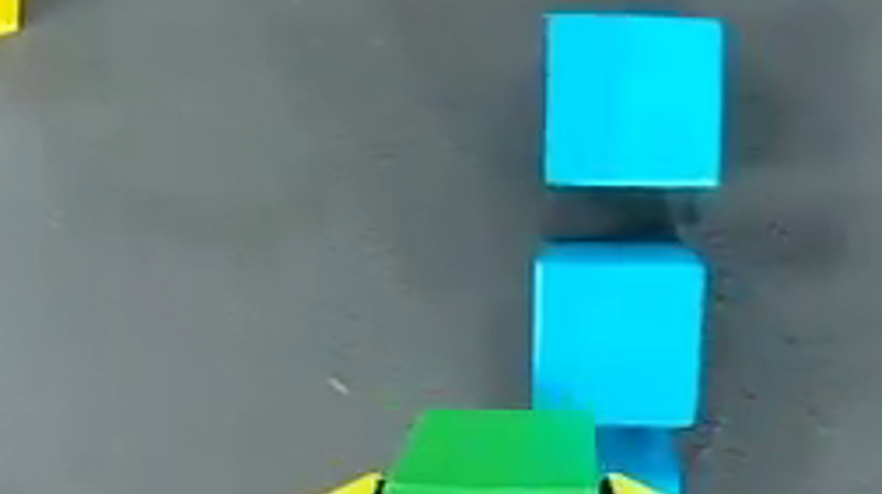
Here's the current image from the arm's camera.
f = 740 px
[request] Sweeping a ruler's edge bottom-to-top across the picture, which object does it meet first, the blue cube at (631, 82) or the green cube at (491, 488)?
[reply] the green cube
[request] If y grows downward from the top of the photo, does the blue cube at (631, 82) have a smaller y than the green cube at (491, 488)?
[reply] yes
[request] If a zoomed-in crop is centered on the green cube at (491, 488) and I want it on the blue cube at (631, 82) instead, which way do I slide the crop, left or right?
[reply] right
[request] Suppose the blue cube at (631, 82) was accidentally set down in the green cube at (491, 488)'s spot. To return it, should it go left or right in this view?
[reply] right
